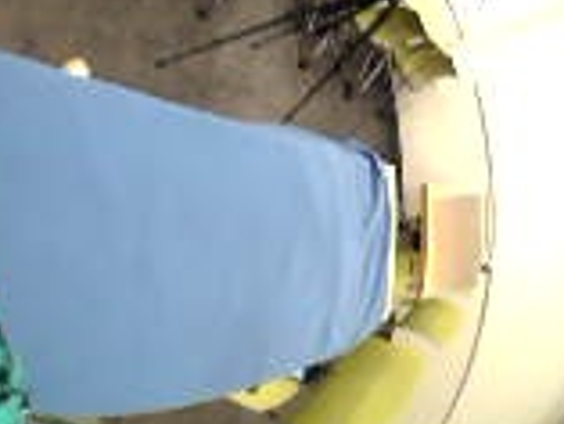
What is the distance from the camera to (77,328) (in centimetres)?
26.0

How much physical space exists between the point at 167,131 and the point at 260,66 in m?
1.370

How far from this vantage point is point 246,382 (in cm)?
45.8

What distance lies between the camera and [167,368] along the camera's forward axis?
349 mm

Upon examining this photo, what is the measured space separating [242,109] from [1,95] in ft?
4.227

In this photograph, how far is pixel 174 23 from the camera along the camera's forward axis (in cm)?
104.7

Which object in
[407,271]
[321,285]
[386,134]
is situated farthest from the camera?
[386,134]

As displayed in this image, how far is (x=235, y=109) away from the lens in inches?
52.91

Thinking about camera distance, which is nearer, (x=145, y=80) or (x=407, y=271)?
(x=145, y=80)

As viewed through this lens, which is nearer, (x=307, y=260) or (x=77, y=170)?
(x=77, y=170)

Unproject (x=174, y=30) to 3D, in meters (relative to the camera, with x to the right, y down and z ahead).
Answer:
(-0.489, -0.884, 1.051)

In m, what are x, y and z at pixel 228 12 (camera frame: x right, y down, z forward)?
(-0.252, -1.157, 1.291)

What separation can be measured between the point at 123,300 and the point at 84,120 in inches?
9.17

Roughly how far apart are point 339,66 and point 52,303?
1.049m

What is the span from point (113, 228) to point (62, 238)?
0.204 ft

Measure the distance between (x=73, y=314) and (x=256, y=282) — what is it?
0.280m

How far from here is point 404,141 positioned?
2.866 meters

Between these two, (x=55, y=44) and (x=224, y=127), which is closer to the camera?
(x=224, y=127)

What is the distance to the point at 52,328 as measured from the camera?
9.37 inches

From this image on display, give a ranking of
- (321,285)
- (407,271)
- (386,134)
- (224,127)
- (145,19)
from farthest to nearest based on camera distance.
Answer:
1. (386,134)
2. (407,271)
3. (145,19)
4. (321,285)
5. (224,127)

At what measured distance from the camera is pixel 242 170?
43.4 centimetres

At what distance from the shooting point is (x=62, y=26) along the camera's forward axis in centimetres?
66.5

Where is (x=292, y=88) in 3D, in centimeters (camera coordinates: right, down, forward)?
(10.2, -79.3, 168.3)
